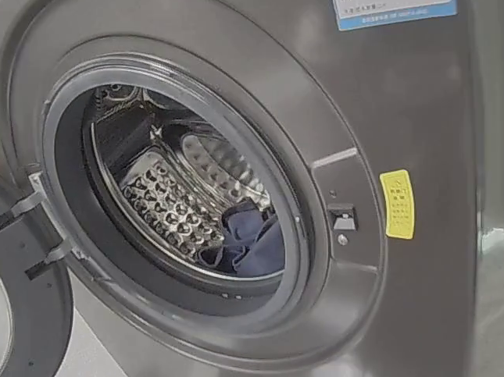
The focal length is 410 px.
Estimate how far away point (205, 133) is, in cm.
70.2
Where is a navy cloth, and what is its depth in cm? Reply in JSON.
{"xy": [252, 247], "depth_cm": 53.8}
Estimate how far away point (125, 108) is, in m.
0.654
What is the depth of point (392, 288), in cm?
33.2
